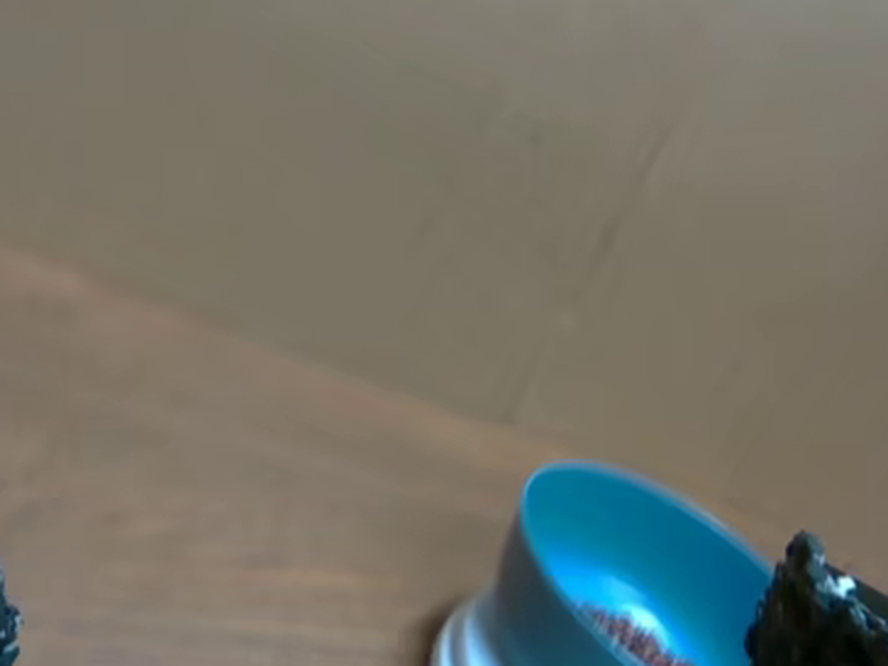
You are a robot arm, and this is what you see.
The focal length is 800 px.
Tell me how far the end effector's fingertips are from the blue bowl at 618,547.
15.1 in
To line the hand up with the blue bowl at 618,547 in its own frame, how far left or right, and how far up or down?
right: 4.8 in; down: 9.5 in
